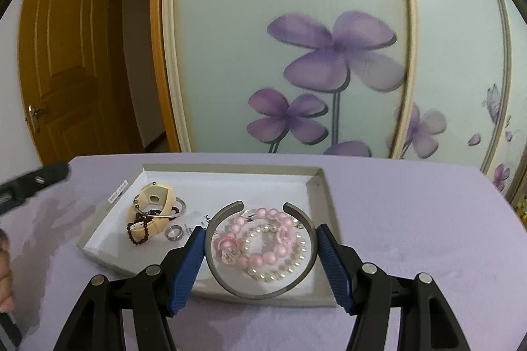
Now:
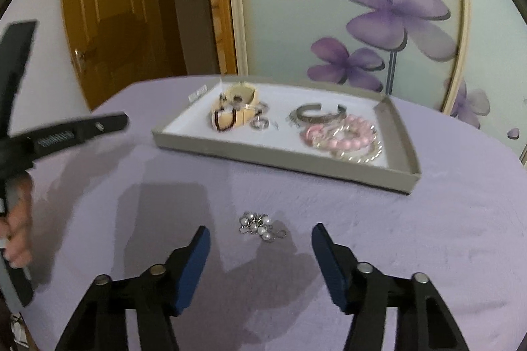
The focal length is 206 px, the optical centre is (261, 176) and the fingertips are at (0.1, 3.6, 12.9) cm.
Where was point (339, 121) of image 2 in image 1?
[257, 221]
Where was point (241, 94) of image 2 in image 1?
[157, 194]
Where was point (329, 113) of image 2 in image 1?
[249, 209]
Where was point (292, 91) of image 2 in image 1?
[213, 179]
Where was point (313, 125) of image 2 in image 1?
[226, 234]
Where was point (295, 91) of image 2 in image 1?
[215, 179]
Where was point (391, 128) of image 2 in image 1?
[323, 210]
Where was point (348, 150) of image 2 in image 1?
[261, 266]
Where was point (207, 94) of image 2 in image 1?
[129, 189]
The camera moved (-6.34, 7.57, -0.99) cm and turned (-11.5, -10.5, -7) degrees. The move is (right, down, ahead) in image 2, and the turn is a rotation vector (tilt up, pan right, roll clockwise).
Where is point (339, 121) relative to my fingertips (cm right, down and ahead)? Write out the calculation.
Same point in image 1: (257, 221)
Lens distortion: too large to triangulate
Estimated depth ≈ 23.1 cm
Right of the camera ≈ 9.5 cm
Down from the camera ≈ -6.7 cm
Offset = (right, down, depth) − fingertips = (9.5, -6.7, 23.1) − (0.1, 3.6, 12.9) = (9.4, -10.3, 10.2) cm
If I closed now, would that point be between the fingertips? no
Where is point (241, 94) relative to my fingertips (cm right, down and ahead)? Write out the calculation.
Same point in image 1: (157, 194)
Lens distortion: too large to triangulate
Estimated depth ≈ 27.8 cm
Right of the camera ≈ -2.8 cm
Down from the camera ≈ -11.7 cm
Offset = (right, down, depth) − fingertips = (-2.8, -11.7, 27.8) − (0.1, 3.6, 12.9) = (-2.9, -15.3, 14.9) cm
If I closed now, would that point be between the fingertips? no
